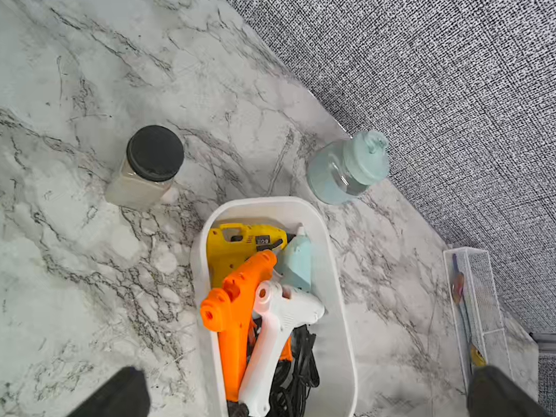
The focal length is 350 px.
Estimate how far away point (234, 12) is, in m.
0.513
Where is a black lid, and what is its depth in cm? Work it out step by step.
Pixel: (155, 150)
Edge pixels: (142, 177), (167, 128)
Size in pixels = √((167 - 142)² + (177 - 128)²) = 55 px
Physical size ≈ 4.3 cm
Depth = focal length × physical size / size in pixels = 350 × 4.3 / 55 = 27.4 cm
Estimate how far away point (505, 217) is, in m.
0.634
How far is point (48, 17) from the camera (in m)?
0.358
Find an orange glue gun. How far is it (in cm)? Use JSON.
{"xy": [227, 305], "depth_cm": 29.8}
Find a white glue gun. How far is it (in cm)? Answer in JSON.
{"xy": [289, 307], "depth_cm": 34.3}
